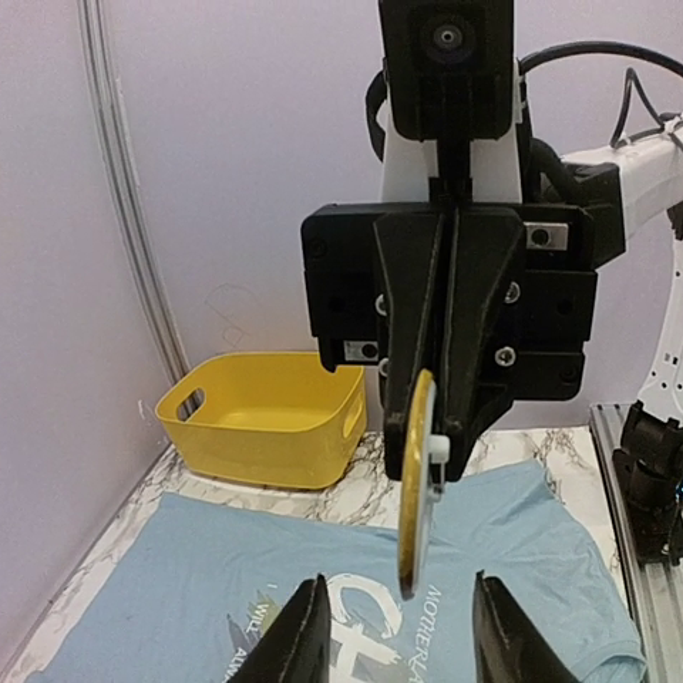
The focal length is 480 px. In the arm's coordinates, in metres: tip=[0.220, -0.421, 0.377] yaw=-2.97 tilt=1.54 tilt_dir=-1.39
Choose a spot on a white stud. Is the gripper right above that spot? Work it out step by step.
White stud: at (438, 448)
Spot straight below the gripper: (401, 601)
Gap right in the picture ≈ 0.011 m
Gap up in the picture ≈ 0.012 m
Picture right, in the arm's axes = (cos(yaw), sin(yaw)) = (cos(-2.97), sin(-2.97)) = (-0.985, -0.171)
Picture up, in the arm's axes = (-sin(yaw), cos(yaw)) = (0.171, -0.985)
Move = gap right × picture right + gap up × picture up = 0.011 × (-0.985, -0.171) + 0.012 × (0.171, -0.985) = (-0.009, -0.014) m
Target = tip + move = (0.220, -0.421) + (-0.009, -0.014) = (0.211, -0.435) m
Length of the move = √((-0.009)² + (-0.014)²) = 0.017 m
Lined up (within 0.02 m)? 0.017 < 0.02, so yes
